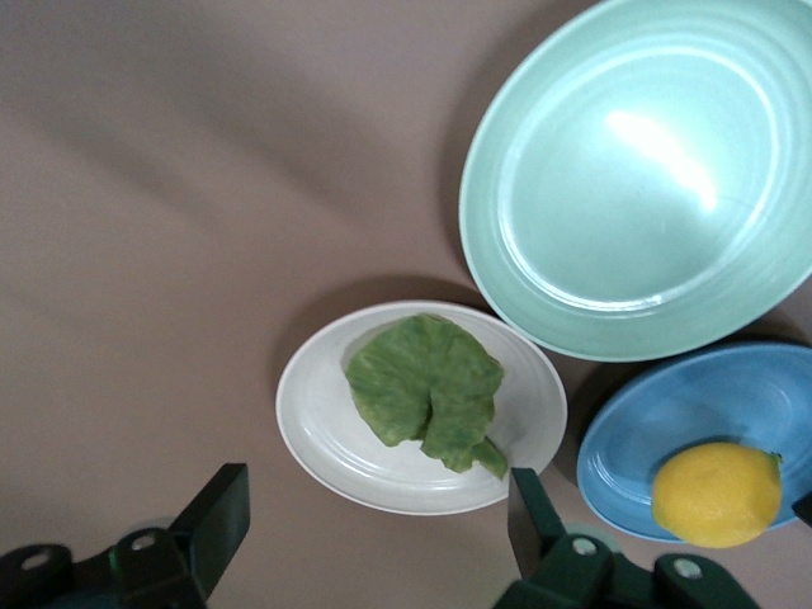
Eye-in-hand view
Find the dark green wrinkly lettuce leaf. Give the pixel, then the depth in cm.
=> 426,391, 32 centimetres
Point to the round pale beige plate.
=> 316,432
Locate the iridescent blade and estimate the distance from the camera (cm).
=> Not found
